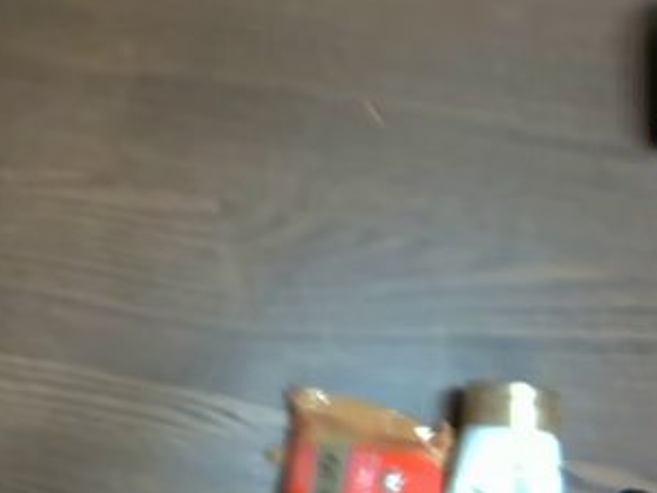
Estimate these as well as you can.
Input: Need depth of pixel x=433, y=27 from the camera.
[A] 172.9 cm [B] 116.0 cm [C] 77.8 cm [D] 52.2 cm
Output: D
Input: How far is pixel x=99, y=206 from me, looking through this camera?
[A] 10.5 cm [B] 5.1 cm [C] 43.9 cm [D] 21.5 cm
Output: C
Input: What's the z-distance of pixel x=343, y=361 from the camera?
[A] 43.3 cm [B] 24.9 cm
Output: A
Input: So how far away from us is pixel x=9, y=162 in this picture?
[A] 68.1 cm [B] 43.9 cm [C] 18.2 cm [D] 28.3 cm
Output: B
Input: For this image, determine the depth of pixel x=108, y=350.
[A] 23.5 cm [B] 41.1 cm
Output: B
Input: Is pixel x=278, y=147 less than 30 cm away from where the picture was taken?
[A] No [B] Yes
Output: A
